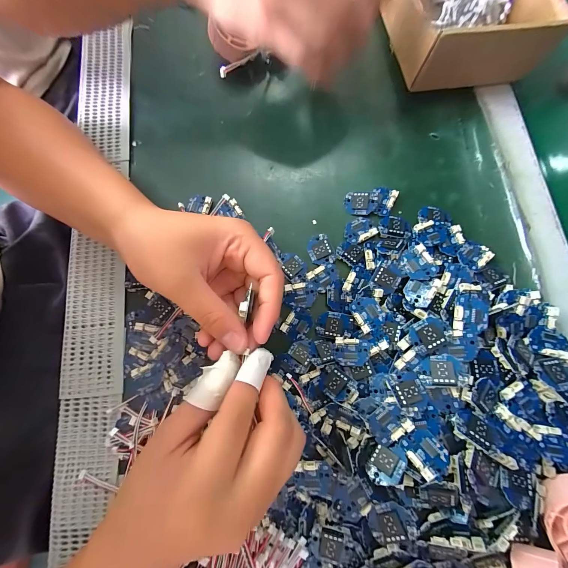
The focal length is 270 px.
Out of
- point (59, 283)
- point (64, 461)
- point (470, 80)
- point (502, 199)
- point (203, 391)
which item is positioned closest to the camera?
point (203, 391)

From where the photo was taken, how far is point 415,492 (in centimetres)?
18.3

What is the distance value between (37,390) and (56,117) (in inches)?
9.81

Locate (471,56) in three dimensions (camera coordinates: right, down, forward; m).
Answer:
(0.171, -0.206, 0.245)

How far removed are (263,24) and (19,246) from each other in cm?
32.0

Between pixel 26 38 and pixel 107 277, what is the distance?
1.595ft

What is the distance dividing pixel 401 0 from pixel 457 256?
24.3 centimetres

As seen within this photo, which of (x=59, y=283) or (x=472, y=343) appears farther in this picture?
(x=59, y=283)

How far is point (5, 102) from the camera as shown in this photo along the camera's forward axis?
21.2 cm

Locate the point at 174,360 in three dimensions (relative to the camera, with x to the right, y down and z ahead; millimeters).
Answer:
(-90, 63, 220)

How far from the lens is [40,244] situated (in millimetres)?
297

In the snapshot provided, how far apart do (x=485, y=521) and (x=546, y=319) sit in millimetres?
151

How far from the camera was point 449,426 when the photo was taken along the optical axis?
186 millimetres

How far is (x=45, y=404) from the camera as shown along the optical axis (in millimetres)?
262

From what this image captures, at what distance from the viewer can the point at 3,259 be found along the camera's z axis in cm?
28.1

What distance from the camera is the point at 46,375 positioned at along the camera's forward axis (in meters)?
0.264

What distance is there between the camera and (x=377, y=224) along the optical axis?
24.9 centimetres

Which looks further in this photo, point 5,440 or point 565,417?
point 5,440

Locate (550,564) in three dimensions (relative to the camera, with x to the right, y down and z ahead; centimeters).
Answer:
(16.2, 17.1, 16.4)

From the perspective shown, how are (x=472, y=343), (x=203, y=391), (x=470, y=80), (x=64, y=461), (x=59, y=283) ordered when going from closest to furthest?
(x=203, y=391), (x=472, y=343), (x=64, y=461), (x=470, y=80), (x=59, y=283)

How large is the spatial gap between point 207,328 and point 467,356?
0.587 ft

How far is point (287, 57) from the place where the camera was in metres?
0.220

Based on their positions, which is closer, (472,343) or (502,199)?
(472,343)
